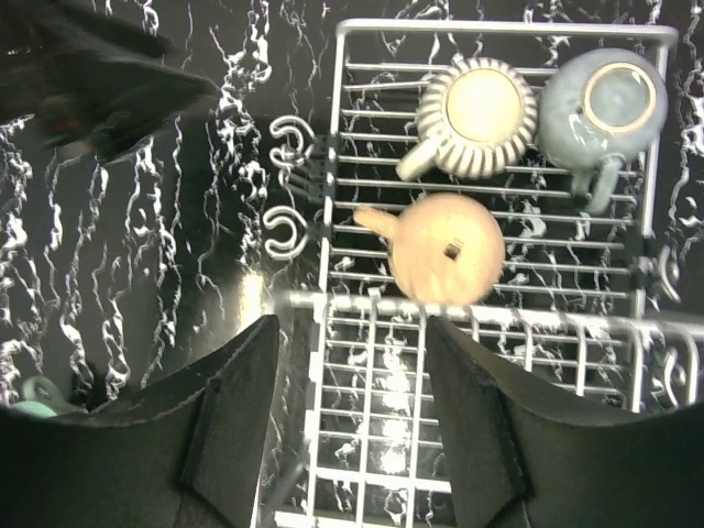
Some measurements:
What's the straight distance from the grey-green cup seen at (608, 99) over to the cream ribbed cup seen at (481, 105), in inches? Straight line: 3.8 inches.
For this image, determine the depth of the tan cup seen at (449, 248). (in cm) 34.2 centimeters, roughly.
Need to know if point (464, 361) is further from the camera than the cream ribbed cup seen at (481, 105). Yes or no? no
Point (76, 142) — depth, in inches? About 9.7 inches.
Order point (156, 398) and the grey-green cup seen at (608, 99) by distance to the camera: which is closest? Should be point (156, 398).
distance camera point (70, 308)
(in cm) The camera is 51.3 centimeters from point (70, 308).
